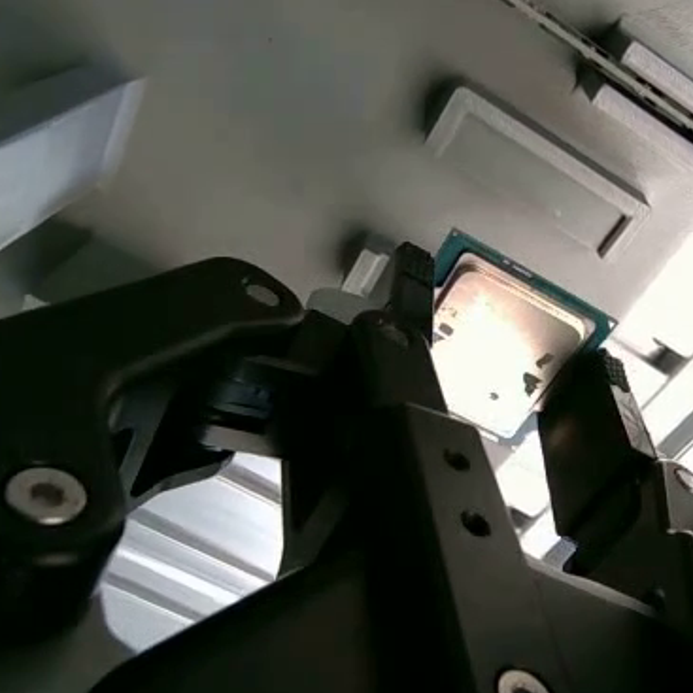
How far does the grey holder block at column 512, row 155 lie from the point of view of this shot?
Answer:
The camera is 18.3 centimetres from the grey holder block at column 512, row 155.
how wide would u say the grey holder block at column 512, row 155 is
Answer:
Around 1.7 centimetres across.
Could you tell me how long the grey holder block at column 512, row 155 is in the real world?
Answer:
5.8 centimetres, roughly.
